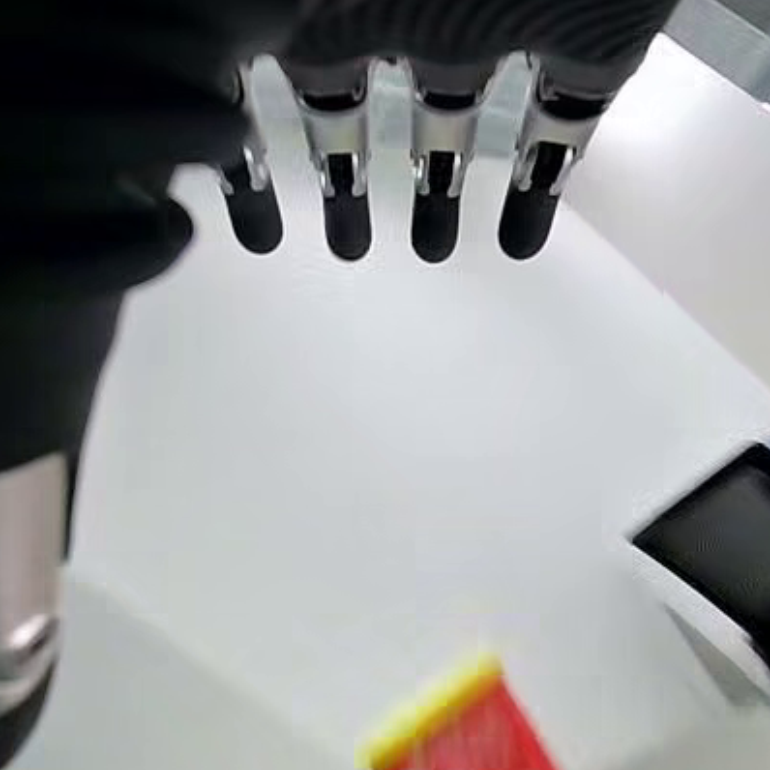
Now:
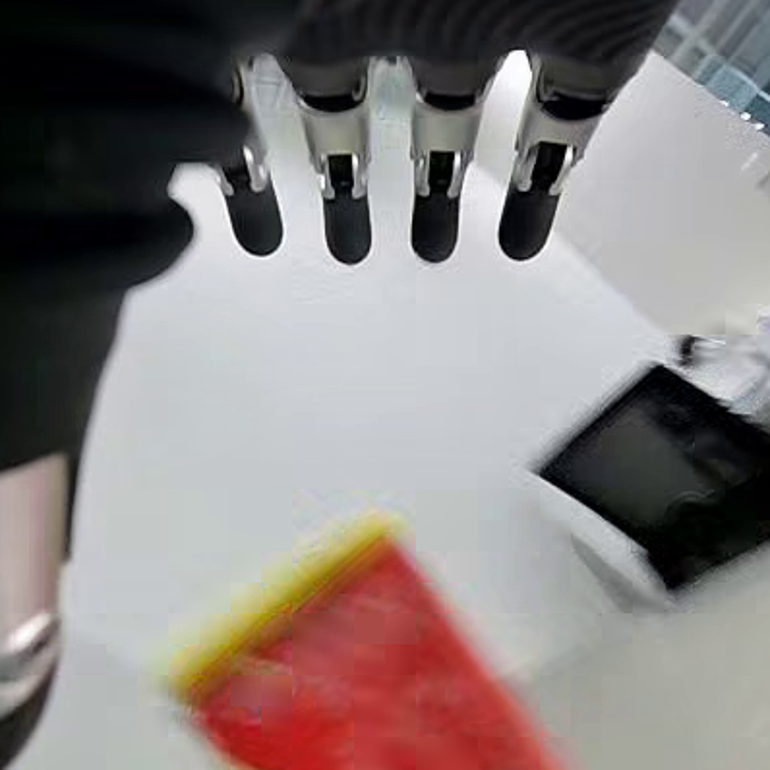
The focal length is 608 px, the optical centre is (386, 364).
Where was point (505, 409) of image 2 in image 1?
[583, 474]
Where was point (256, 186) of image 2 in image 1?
on the gripper
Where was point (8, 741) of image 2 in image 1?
on the gripper
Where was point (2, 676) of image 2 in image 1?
on the gripper
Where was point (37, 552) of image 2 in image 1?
on the gripper
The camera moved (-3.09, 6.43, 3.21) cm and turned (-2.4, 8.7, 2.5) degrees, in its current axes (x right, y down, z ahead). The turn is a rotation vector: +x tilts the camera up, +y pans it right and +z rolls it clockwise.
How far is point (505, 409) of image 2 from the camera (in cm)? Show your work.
In image 1: (583, 474)
Lens distortion: small
Corrected for the turn = (583, 474) rotated by (2.4, -8.7, -2.5) degrees = (488, 438)
Disparity in y = 438 − 409 = 29 px
Pixels from centre = 438 − 364 = 74 px
Depth = (focal length × move down − pixels from centre × move ahead) ÷ disparity = (608 × 6.43 − 74 × 3.21) ÷ 29 = (3909.44 − 237.54) ÷ 29 = 3671.9 ÷ 29 = 126.6 cm
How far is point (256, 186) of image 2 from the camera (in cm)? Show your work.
In image 1: it moves with the camera, so can't triangulate
Depth by eye ≈ 16.0 cm
